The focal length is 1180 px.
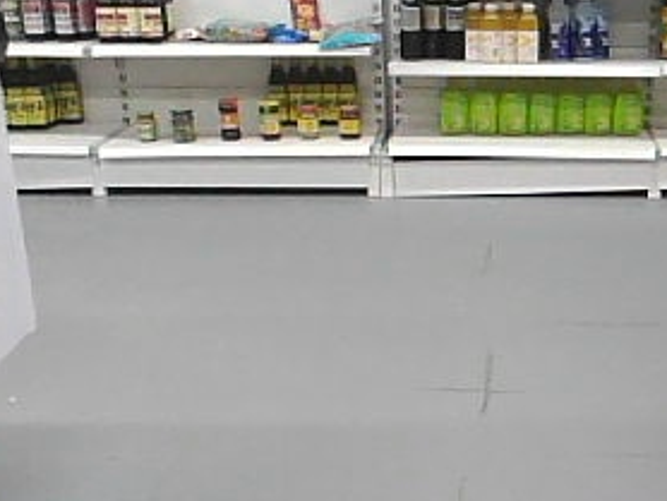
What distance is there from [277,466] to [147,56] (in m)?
2.159

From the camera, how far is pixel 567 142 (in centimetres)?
397.8

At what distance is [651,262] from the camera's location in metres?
3.235

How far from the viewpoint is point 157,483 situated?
85.60 inches

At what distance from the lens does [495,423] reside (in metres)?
2.326

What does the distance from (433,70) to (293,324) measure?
1.363 metres

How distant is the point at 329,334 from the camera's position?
2838 mm

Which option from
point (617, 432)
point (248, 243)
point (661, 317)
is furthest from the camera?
point (248, 243)

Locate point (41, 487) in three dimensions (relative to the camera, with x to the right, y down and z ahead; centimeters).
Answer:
(-51.3, 42.6, 219.5)

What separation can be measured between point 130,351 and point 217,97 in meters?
1.699

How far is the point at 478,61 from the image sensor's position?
3919mm

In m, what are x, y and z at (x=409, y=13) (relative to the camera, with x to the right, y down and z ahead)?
(0.252, -0.782, 3.989)

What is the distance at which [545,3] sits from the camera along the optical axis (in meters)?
3.995

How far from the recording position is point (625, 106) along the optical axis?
13.038ft

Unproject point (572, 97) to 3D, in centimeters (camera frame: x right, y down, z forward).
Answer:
(80.2, -52.3, 399.4)

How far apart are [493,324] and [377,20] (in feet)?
5.491

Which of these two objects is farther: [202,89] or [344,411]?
[202,89]

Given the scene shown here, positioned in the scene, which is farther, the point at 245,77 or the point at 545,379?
the point at 245,77

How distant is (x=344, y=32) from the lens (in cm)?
410.2

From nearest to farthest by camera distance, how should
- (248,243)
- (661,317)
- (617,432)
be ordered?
(617,432), (661,317), (248,243)

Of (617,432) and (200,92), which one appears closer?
(617,432)

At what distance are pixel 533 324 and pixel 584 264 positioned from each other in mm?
484

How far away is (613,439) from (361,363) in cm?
64.9
